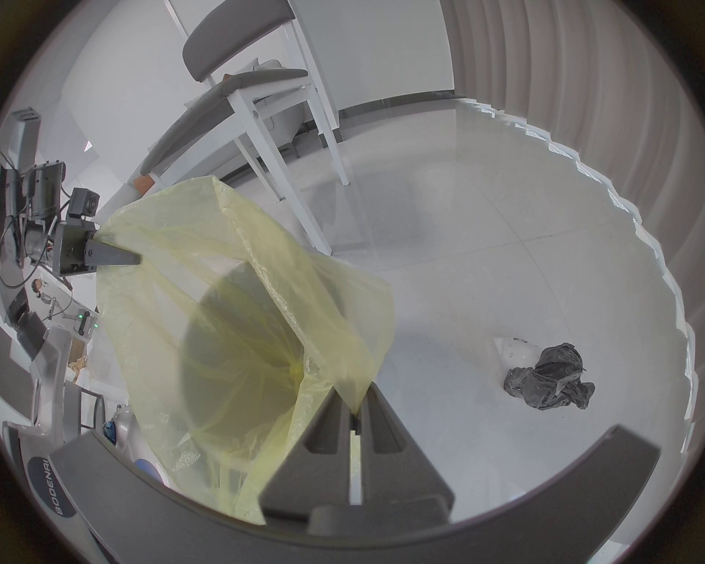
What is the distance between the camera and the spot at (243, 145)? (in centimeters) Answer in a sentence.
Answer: The camera sees the spot at (243, 145) at a depth of 59.2 centimeters.
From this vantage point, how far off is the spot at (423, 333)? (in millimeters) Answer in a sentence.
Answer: Along the camera's viewing axis, the spot at (423, 333) is 346 millimeters out.
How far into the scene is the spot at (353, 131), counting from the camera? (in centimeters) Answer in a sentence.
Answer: The distance between the lens and the spot at (353, 131) is 113.6 centimeters.
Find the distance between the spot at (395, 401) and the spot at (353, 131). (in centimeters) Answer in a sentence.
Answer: The distance from the spot at (395, 401) to the spot at (353, 131) is 153.8 centimeters.
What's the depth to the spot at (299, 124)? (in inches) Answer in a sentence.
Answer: The distance from the camera to the spot at (299, 124) is 45.2 inches.
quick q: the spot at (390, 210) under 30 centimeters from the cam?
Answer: no
